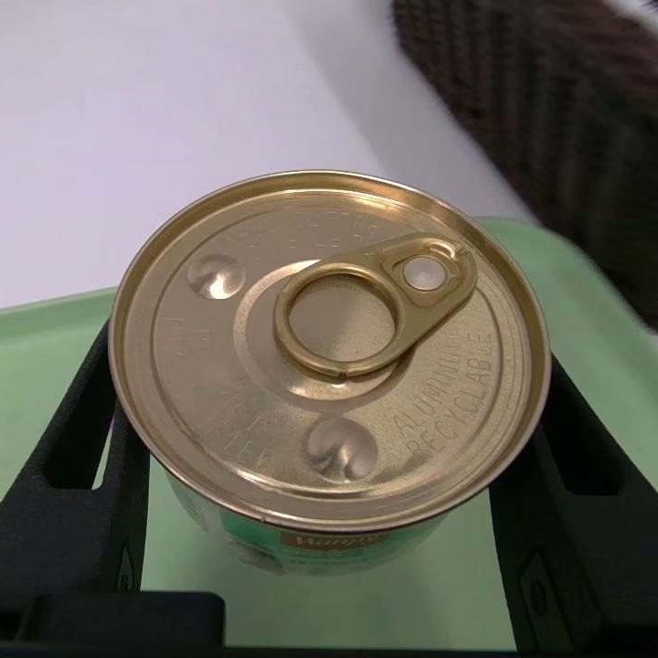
1. Please determine how far apart the can seen at (331, 359) and the gold pull-tab lid seen at (417, 266) are.
2.2 cm.
2. Please estimate the real-world length of the gold pull-tab lid seen at (417, 266), taking its longest visible dimension.
3.4 cm.
